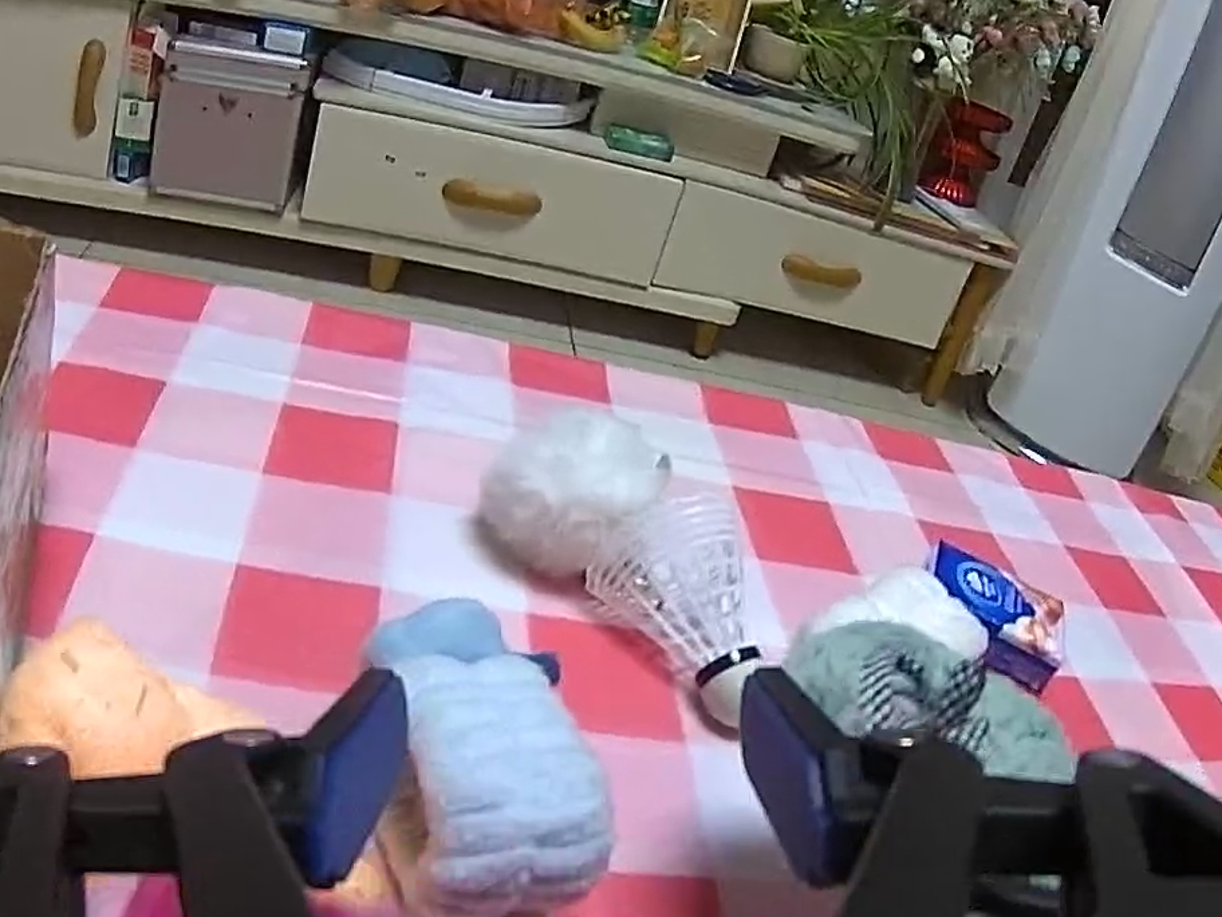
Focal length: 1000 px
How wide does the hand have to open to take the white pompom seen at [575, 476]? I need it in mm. 64 mm.
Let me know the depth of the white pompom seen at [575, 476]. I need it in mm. 347 mm.
